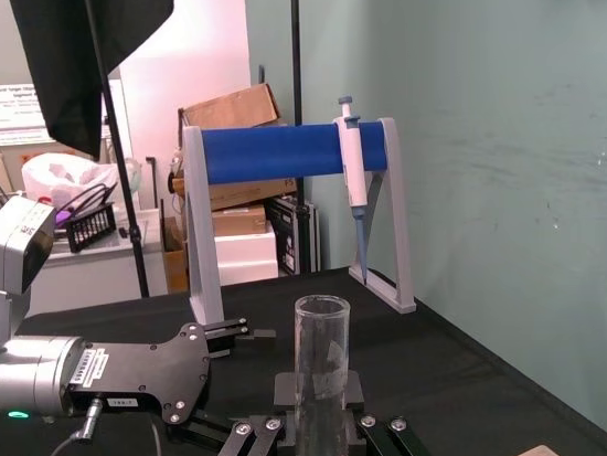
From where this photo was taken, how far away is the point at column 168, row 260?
84.7 inches
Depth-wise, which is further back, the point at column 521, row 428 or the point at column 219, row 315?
the point at column 219, row 315
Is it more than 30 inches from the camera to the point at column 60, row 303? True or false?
true
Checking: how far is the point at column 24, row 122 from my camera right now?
92.8 inches
